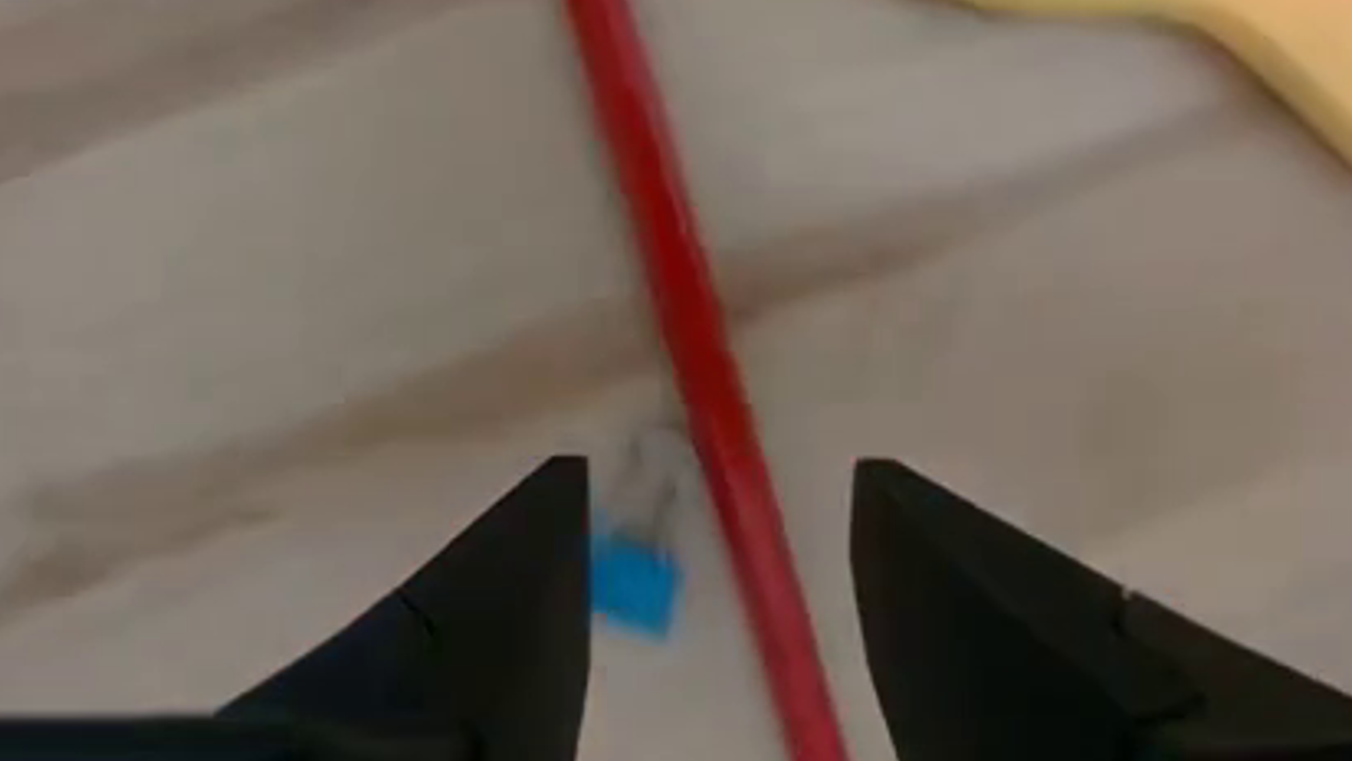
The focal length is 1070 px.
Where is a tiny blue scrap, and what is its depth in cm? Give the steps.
Pixel: (631, 569)
Edges: (617, 620), (648, 544)
Apparent size = sqrt((648 - 617)**2 + (620 - 544)**2) = 82 px
Real size ~ 1.0 cm
Distance = focal length * real size / apparent size = 1070 * 1.0 / 82 = 13.0 cm
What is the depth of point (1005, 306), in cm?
13.5
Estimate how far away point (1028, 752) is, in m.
0.069
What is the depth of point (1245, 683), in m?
0.062
